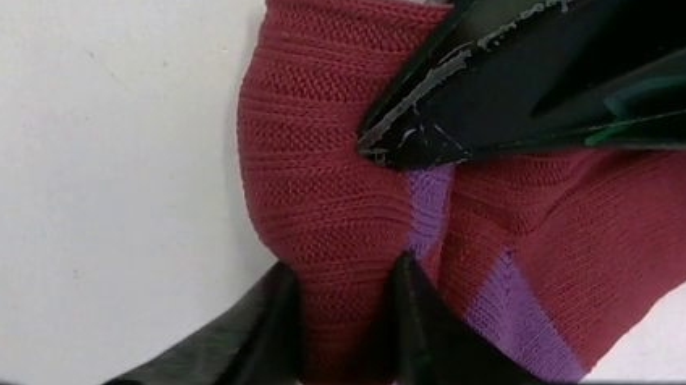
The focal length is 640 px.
Operator: Would driving the gripper straight ahead bring it within 50 millimeters of the magenta-red sock at <327, 144>?
Robot: yes
Operator: Is the red sock at <327, 177> offset from the gripper's forward axis by more than 10 millimeters?
Robot: yes
